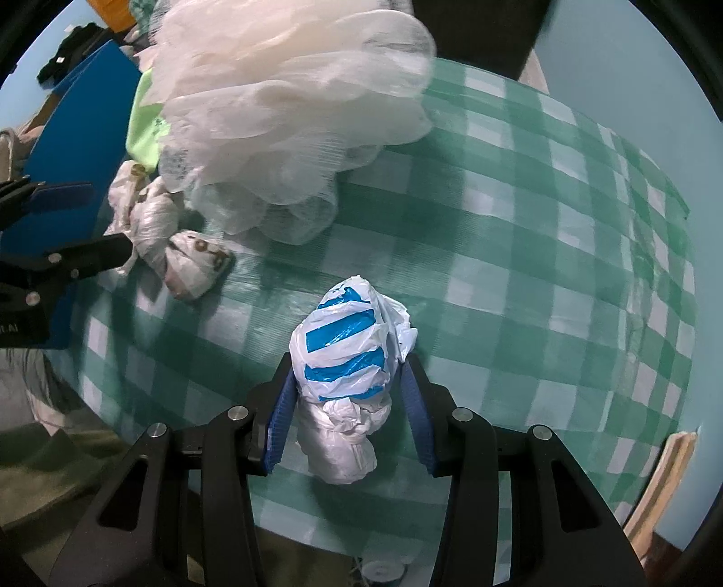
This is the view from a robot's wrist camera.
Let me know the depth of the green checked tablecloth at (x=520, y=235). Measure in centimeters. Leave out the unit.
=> 14.3
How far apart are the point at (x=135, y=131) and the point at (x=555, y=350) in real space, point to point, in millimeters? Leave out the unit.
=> 345
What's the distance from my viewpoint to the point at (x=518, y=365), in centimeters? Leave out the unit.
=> 13.3
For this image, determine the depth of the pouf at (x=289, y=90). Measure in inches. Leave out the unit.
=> 3.0
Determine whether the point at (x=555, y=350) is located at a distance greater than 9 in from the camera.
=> nope
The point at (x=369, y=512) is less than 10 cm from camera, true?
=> nope
